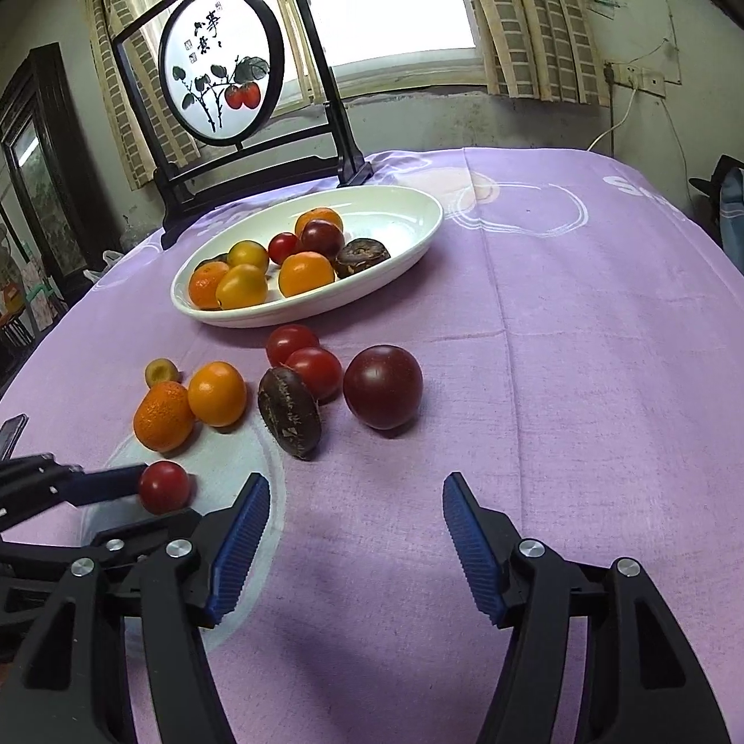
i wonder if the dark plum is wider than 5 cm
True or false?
False
